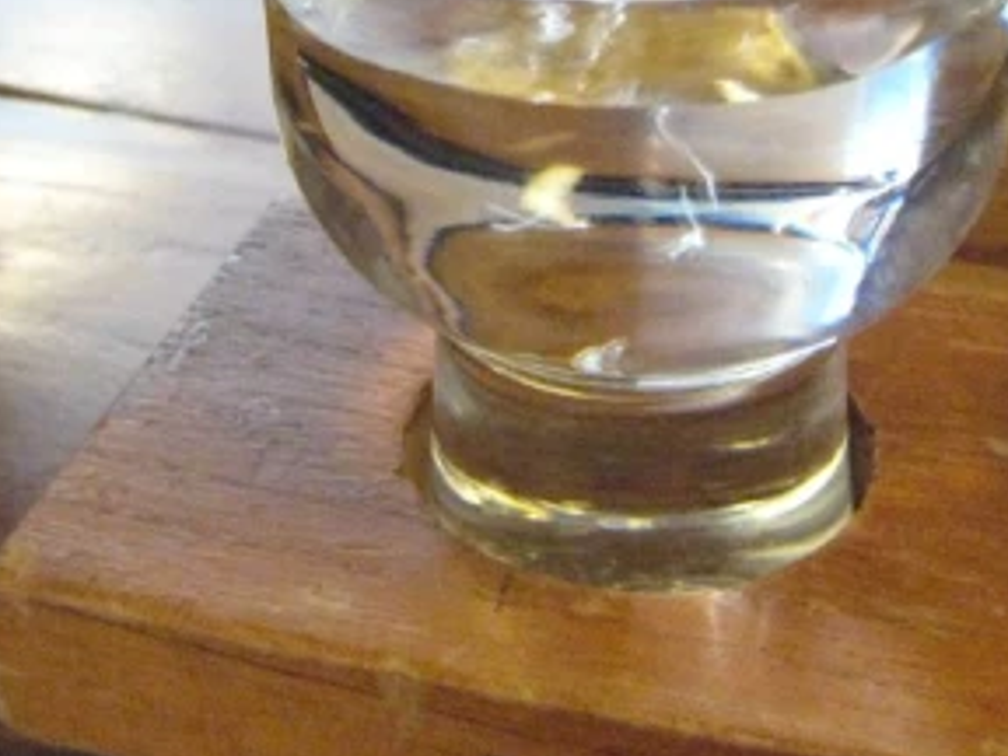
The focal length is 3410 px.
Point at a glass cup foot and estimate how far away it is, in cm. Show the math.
Position in the image: (642, 470)
Endpoints: (421, 463), (855, 481)
Size in the image = √((855 - 421)² + (481 - 463)²) = 434 px
Actual size ≈ 3.2 cm
Distance = focal length × actual size / size in the image = 3410 × 3.2 / 434 = 25.1 cm
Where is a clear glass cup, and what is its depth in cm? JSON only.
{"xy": [652, 113], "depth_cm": 23.8}
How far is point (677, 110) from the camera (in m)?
0.238
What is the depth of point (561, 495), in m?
0.251
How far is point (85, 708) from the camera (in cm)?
24.5
